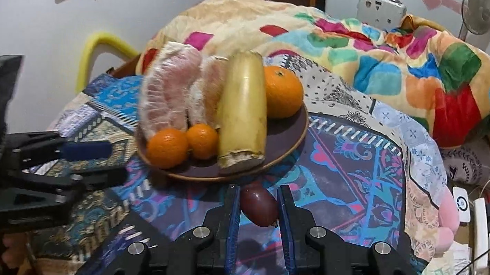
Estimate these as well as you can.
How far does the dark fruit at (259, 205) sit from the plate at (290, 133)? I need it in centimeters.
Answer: It comes to 11.6 cm.
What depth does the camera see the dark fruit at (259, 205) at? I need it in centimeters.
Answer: Maybe 11.2 cm.
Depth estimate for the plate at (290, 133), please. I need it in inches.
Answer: The camera is 8.4 in from the plate at (290, 133).
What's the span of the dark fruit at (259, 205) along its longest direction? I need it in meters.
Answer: 0.027 m.
